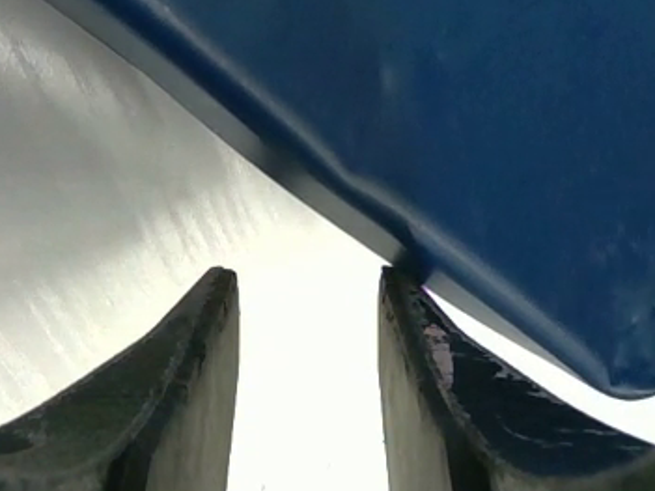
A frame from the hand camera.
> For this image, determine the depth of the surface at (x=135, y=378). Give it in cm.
It's roughly 9.2 cm from the lens.
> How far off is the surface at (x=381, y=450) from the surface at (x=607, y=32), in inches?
approx 5.5 in
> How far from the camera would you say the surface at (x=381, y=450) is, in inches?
Around 9.1 in.
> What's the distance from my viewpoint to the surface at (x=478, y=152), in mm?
Looks like 122 mm.
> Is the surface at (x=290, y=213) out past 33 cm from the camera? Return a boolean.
False
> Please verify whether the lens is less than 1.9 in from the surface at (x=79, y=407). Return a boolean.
False
